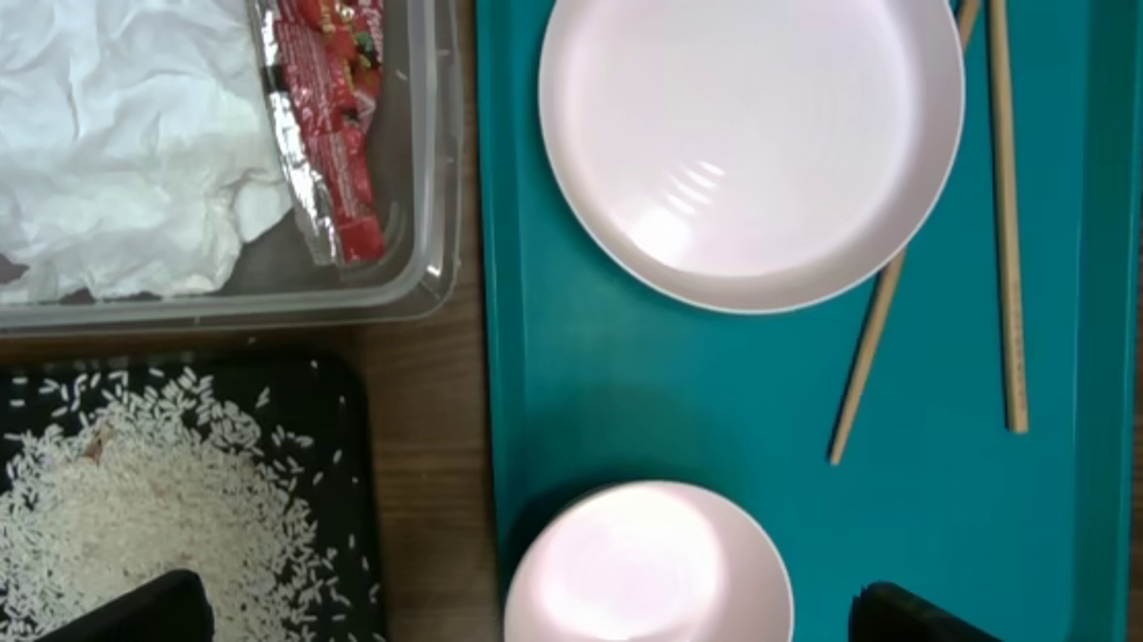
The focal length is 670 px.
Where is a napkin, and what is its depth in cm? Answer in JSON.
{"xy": [99, 143], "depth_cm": 26.4}
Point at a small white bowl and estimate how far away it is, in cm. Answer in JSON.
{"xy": [645, 605], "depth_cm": 31.6}
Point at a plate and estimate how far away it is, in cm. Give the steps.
Position in the image: (748, 134)
Edges: (548, 157), (954, 157)
Span in the image = 954 − 548 = 406 px
Physical span ≈ 17.9 cm
Distance = focal length × physical span / span in the image = 670 × 17.9 / 406 = 29.5 cm
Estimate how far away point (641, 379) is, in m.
0.311
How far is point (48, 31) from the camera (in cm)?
25.9
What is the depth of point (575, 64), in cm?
29.2
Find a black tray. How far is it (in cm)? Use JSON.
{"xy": [347, 391], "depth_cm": 30.4}
